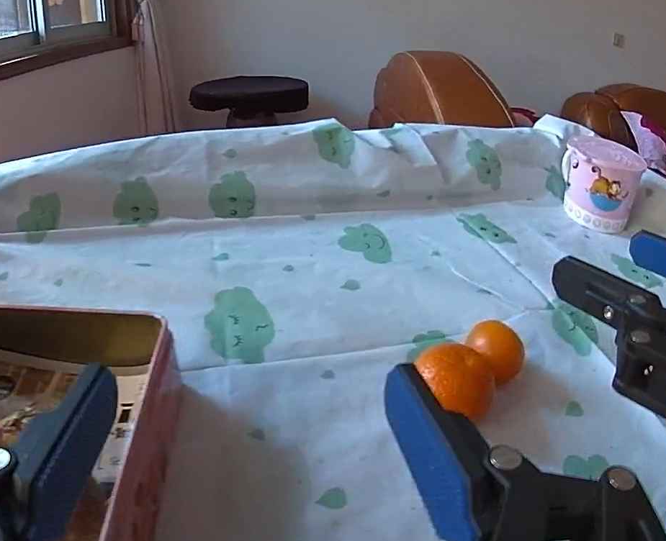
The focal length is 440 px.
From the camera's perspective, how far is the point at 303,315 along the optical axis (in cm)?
28.6

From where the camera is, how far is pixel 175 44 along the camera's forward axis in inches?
85.72

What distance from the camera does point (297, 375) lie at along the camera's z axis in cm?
24.1

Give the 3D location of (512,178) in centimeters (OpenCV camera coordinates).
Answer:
(21.4, -10.4, 48.1)

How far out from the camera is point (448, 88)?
4.315 feet

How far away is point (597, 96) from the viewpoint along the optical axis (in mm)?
2101

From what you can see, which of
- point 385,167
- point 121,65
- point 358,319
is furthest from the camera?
point 121,65

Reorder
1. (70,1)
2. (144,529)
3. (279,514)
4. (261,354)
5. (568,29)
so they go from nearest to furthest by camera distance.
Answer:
1. (144,529)
2. (279,514)
3. (261,354)
4. (70,1)
5. (568,29)

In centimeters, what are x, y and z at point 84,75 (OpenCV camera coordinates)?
(-105.4, -86.6, 156.2)

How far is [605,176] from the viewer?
15.77 inches

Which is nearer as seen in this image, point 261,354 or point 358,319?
point 261,354

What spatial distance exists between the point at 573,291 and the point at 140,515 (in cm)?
18.7

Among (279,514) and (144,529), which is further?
(279,514)

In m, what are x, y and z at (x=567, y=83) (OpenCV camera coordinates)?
(1.523, -1.119, 2.306)

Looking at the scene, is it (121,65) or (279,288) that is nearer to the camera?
(279,288)

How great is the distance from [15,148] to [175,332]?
1.45 m

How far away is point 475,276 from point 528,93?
2.55 metres

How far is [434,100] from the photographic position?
1.30 m

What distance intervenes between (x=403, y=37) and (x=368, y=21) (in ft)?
0.71

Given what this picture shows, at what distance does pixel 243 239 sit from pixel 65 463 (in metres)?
0.30

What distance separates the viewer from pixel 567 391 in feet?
0.78

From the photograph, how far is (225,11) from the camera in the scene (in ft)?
6.95

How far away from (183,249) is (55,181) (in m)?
0.16
